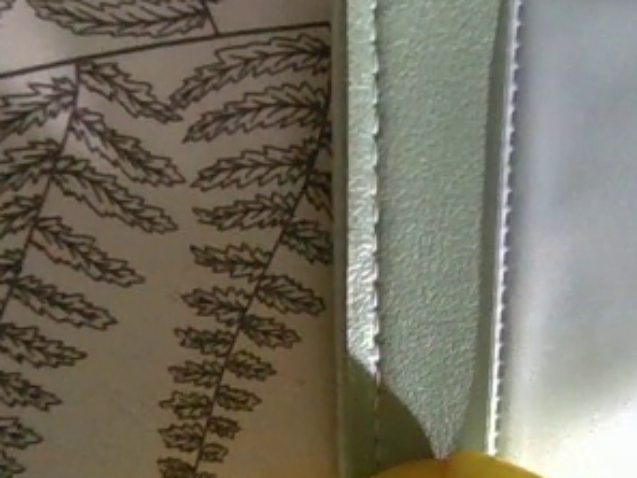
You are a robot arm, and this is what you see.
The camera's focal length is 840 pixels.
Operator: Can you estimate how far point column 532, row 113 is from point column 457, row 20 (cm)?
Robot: 1.3 cm.
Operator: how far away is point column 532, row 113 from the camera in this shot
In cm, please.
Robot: 8.7 cm.
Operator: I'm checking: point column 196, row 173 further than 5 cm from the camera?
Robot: Yes.
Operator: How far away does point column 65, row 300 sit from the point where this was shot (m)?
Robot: 0.082 m.
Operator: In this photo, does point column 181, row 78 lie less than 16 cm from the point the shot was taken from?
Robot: Yes.
